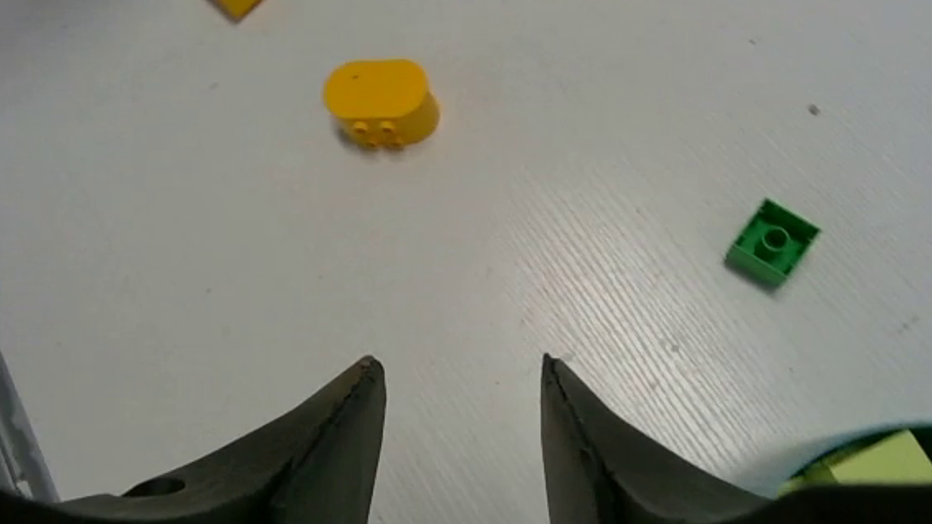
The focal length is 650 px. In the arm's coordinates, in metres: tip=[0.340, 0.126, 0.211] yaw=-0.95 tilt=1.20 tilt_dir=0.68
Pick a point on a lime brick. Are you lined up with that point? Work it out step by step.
Lime brick: at (883, 462)
Spot straight below the gripper: (529, 447)
Gap right in the image ≈ 0.133 m
Gap up in the image ≈ -0.014 m
Image right, in the arm's axes = (cos(yaw), sin(yaw)) = (cos(-0.95), sin(-0.95)) = (0.582, -0.813)
Image up, in the arm's axes = (-sin(yaw), cos(yaw)) = (0.813, 0.582)
Move = gap right × image right + gap up × image up = 0.133 × (0.582, -0.813) + (-0.014) × (0.813, 0.582) = (0.066, -0.116) m
Goal = tip + move = (0.340, 0.126) + (0.066, -0.116) = (0.406, 0.010) m
Length of the move = √(0.066² + (-0.116)²) = 0.133 m
Lined up (within 0.02 m)? 0.133 ≥ 0.02, so no
